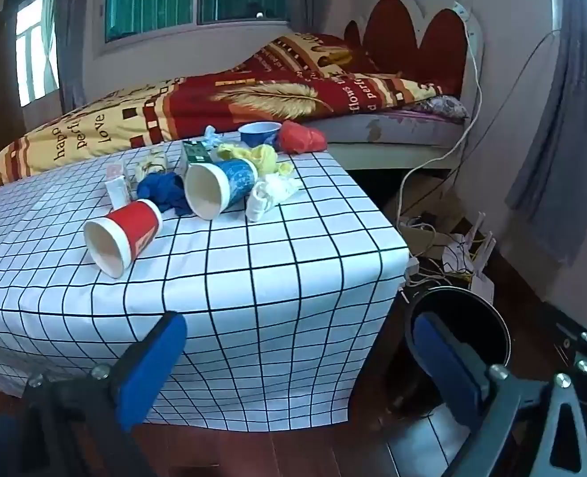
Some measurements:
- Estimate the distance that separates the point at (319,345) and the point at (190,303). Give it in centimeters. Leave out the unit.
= 19.4
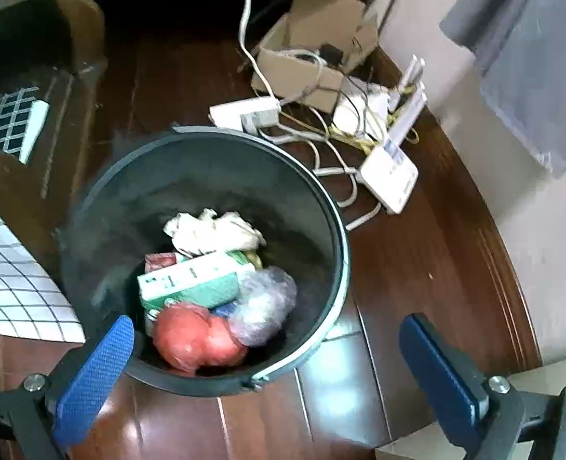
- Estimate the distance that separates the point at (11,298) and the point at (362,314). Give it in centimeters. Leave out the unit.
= 54.3
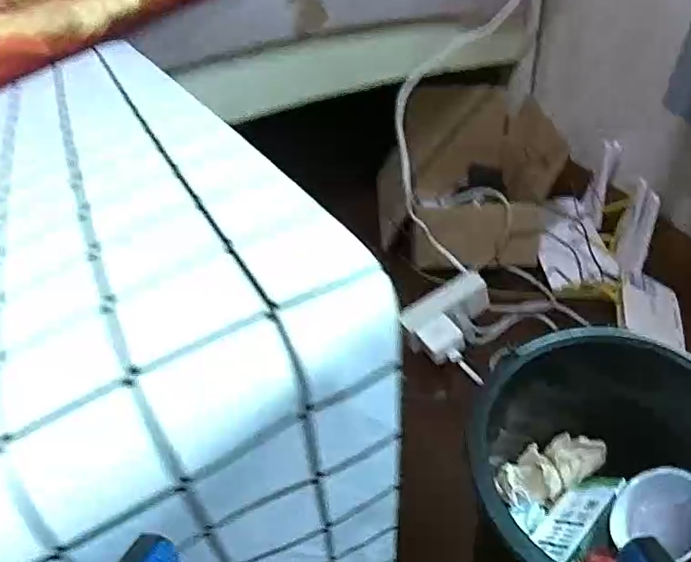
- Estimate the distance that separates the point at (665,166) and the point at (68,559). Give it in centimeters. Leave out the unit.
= 96.8
